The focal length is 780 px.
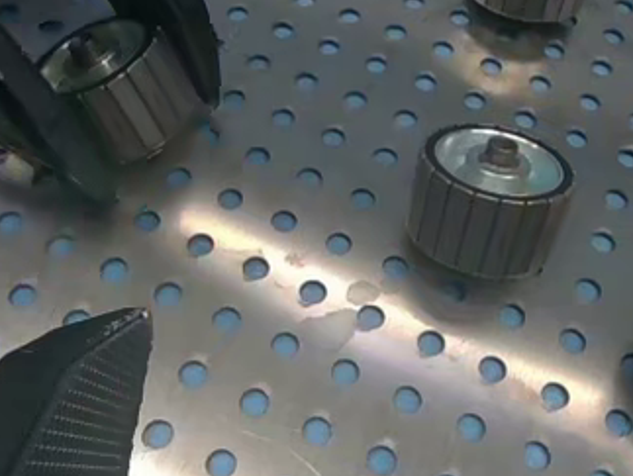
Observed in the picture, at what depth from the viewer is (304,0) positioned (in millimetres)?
253

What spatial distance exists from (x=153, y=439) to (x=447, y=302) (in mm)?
77

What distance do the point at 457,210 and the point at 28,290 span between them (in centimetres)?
10.5

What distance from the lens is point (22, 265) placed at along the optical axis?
19.2 centimetres

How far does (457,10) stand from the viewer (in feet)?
0.832

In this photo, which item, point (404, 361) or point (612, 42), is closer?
point (404, 361)

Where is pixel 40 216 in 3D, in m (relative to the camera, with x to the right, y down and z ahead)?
(-0.071, -0.006, 0.200)

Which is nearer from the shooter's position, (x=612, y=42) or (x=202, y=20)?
(x=202, y=20)

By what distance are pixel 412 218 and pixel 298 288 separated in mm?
33

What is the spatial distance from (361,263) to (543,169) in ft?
0.165

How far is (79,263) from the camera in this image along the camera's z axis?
193 mm

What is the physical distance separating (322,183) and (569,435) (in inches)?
3.51

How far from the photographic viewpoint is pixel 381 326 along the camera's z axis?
189 mm

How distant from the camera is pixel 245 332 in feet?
0.610

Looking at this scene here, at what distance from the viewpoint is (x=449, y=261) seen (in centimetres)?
17.8

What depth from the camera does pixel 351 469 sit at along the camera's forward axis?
0.170 m

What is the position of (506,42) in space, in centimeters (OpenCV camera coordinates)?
(6.1, -6.2, 24.7)

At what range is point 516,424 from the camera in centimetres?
17.8

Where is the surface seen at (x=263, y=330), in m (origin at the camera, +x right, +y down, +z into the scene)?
(-0.013, 0.022, 0.186)

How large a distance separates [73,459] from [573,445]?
13.2 cm

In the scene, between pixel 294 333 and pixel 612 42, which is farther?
pixel 612 42
